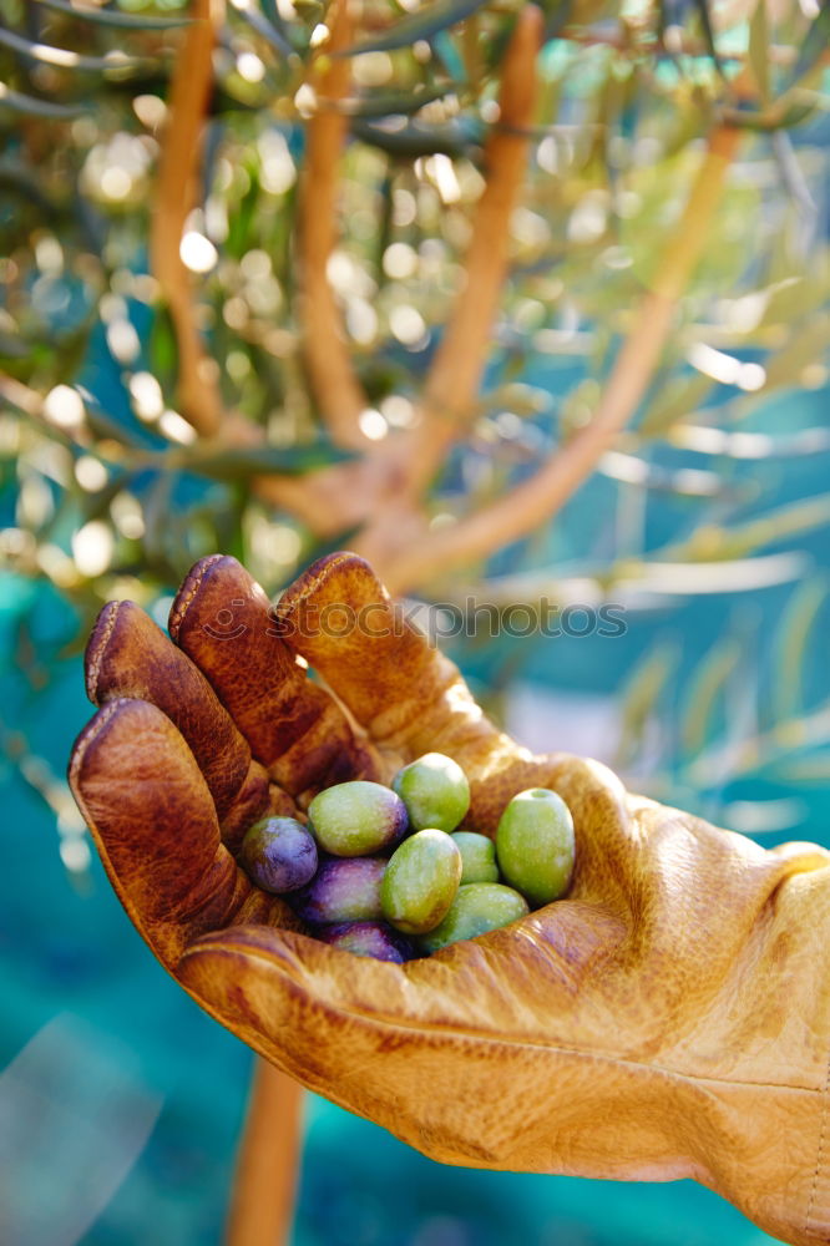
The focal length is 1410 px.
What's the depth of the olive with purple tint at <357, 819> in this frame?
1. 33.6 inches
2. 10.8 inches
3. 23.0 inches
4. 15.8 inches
2.

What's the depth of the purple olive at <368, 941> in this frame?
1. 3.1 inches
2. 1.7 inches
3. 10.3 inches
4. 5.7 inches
3.

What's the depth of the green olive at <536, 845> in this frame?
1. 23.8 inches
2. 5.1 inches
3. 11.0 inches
3.

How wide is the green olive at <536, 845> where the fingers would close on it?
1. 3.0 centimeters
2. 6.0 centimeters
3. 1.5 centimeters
3.

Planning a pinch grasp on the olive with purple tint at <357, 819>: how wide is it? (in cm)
1.5 centimeters

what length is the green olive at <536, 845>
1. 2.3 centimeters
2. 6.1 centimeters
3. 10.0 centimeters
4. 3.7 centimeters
1.

